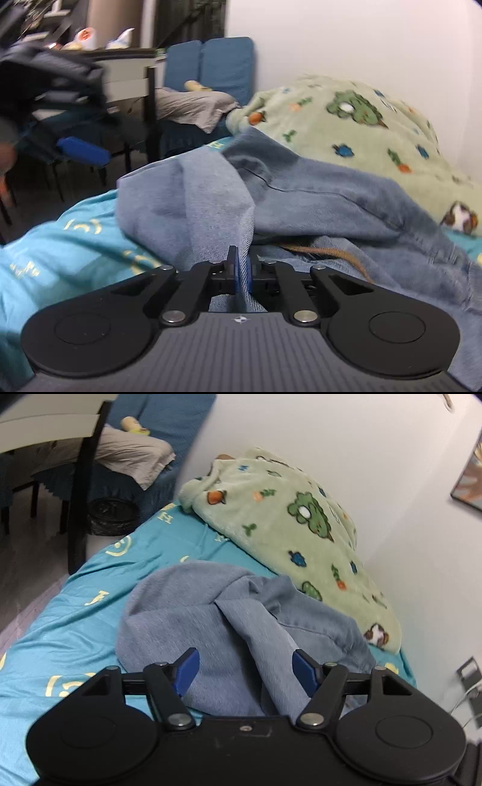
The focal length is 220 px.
[request] Could you estimate how far the jeans located at (315, 192) is from the camera?
[reply] 28.1 cm.
[request] Now find how far the surface at (294, 123) is from the jeans located at (315, 192).
[reply] 38.6 cm.
[request] More than 200 cm between the camera and the surface at (73, 204)?
[reply] No.
[request] The surface at (53, 228) — depth?
[reply] 26.9 cm.
[request] Camera-wise, the surface at (176, 256) or the surface at (146, 25), which is closer?
[reply] The surface at (176, 256).
[request] How much more remote from the camera is the surface at (294, 123) than the surface at (69, 243)?
[reply] 36.4 cm.
[request] Using depth, how far is the surface at (53, 228) from the surface at (73, 204)?
[reply] 97.7 cm.
